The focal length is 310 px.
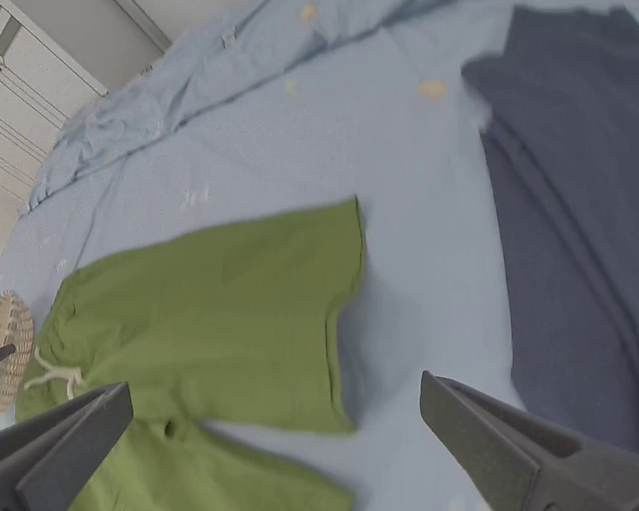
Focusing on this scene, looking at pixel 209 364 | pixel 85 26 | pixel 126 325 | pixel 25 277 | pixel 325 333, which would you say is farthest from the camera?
pixel 85 26

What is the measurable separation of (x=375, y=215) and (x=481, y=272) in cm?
10.3

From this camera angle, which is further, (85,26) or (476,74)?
(85,26)

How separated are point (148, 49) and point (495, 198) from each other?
67.44 inches

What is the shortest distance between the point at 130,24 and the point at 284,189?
1.575m

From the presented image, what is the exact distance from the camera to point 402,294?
0.241m

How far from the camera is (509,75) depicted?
0.869ft

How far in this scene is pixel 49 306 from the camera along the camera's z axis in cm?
46.8

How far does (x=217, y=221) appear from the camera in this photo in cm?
36.3

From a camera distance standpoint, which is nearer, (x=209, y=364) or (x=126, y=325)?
(x=209, y=364)

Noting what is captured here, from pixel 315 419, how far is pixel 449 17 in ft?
1.675

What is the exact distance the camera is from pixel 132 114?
22.99 inches

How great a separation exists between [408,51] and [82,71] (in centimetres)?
128.9

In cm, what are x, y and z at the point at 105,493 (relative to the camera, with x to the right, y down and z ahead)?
(-21.1, 25.8, 23.4)

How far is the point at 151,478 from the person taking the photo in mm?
216

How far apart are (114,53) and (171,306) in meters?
1.397

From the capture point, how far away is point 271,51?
45.7cm

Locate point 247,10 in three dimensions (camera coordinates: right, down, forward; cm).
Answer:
(-13.2, -50.4, 51.7)

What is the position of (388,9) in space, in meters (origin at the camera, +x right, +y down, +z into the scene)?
(0.117, -0.364, 0.389)

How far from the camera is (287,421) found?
0.199 metres

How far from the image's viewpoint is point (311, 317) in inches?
7.38

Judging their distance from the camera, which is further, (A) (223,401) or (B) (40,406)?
(B) (40,406)

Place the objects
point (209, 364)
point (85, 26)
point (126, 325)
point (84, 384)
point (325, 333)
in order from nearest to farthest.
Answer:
1. point (325, 333)
2. point (209, 364)
3. point (84, 384)
4. point (126, 325)
5. point (85, 26)
